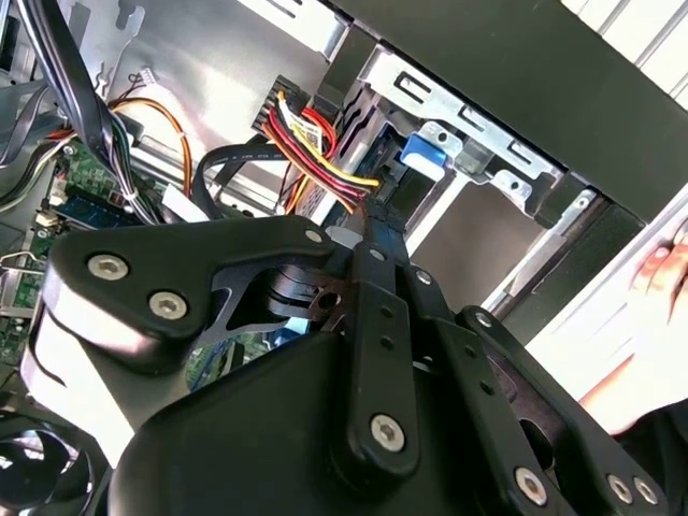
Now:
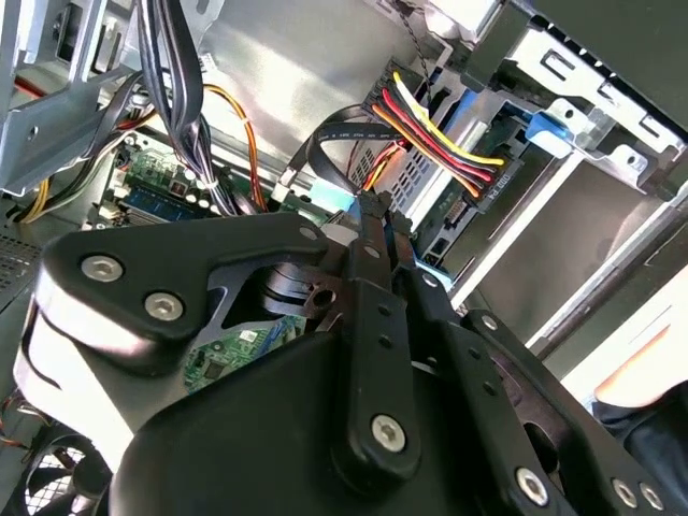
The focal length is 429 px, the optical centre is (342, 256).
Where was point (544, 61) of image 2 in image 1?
[398, 84]
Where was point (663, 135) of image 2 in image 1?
[535, 162]
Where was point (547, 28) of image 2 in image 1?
[395, 51]
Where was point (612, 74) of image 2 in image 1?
[466, 98]
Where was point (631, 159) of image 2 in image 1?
[515, 185]
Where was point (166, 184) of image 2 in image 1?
[106, 194]
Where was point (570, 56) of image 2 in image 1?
[424, 79]
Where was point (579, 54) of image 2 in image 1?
[432, 77]
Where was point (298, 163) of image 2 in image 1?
[223, 178]
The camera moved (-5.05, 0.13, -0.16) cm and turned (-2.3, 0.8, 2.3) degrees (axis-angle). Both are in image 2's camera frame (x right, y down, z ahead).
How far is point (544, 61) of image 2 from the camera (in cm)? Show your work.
Same point in image 1: (398, 84)
Lens distortion: small
With the camera's turn undone = (398, 84) rotated by (2.3, -0.8, -2.3) degrees = (385, 62)
Shift in x = 385 − 544 = -159 px
Pixels from centre = 385 − 342 = 43 px
Depth = (focal length × move right − pixels from centre × move ahead) ÷ shift = (429 × (-5.05) − 43 × (-0.16)) ÷ (-159) = (-2166.45 − (-6.88)) ÷ (-159) = -2159.57 ÷ (-159) = 13.6 cm
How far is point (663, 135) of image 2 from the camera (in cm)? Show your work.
Same point in image 1: (535, 162)
Lens distortion: small
With the camera's turn undone = (535, 162) rotated by (2.3, -0.8, -2.3) degrees = (525, 137)
Shift in x = 525 − 663 = -138 px
Pixels from centre = 525 − 342 = 183 px
Depth = (focal length × move right − pixels from centre × move ahead) ÷ shift = (429 × (-5.05) − 183 × (-0.16)) ÷ (-138) = (-2166.45 − (-29.28)) ÷ (-138) = -2137.17 ÷ (-138) = 15.5 cm
